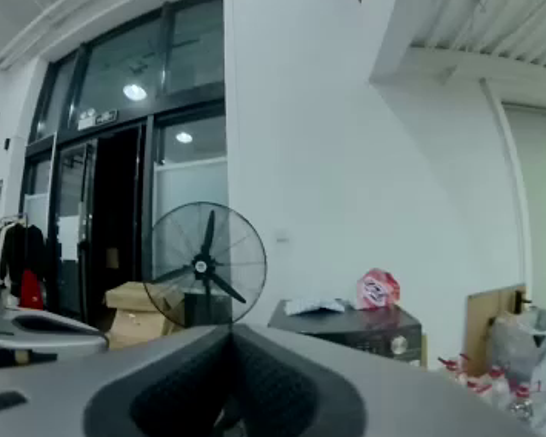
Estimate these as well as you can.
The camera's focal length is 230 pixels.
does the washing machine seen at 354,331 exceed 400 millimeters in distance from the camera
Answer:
Yes.
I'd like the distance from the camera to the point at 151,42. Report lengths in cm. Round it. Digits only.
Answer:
249
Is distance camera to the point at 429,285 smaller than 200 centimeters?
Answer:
Yes.
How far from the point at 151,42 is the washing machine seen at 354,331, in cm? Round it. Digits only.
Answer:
388
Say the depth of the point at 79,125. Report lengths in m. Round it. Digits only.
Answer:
2.23
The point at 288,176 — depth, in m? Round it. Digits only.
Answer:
1.70
